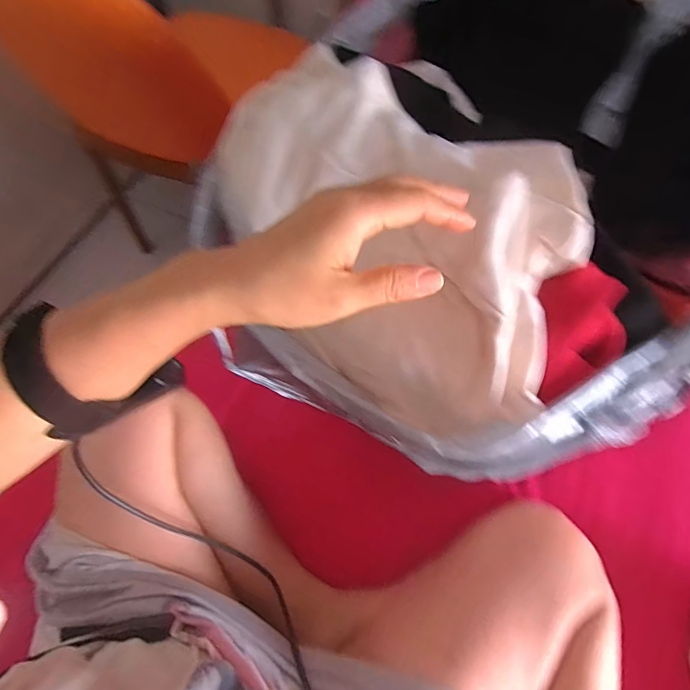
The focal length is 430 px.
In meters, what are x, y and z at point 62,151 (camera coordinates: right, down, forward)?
(-0.820, -0.562, 1.246)

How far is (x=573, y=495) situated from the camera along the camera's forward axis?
51.5cm

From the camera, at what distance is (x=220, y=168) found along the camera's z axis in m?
0.411

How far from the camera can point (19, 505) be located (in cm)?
58.2

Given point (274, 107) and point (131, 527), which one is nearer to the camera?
point (274, 107)

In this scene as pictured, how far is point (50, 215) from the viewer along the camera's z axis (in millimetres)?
1193

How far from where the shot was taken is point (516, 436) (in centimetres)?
30.6

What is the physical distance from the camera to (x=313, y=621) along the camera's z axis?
1.535 feet

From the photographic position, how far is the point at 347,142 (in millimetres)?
363

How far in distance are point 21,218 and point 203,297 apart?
4.070 ft

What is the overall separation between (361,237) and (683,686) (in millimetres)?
567

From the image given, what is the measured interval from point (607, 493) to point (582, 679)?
0.668 feet

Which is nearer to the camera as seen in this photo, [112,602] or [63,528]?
[112,602]

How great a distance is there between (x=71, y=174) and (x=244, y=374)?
1196 millimetres

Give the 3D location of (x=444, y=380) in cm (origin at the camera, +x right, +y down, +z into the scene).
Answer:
(7.7, 2.7, 33.2)

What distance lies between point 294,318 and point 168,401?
32.6cm

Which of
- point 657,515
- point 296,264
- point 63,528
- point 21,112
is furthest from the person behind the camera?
point 21,112

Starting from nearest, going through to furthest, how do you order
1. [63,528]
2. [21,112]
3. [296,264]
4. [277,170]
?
[296,264]
[277,170]
[63,528]
[21,112]

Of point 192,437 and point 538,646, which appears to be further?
point 192,437

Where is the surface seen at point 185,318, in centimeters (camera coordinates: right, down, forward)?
(-8.2, -1.4, 22.1)

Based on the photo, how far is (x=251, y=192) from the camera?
0.396m

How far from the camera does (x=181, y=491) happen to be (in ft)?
1.539

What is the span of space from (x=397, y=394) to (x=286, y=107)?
10.65 inches
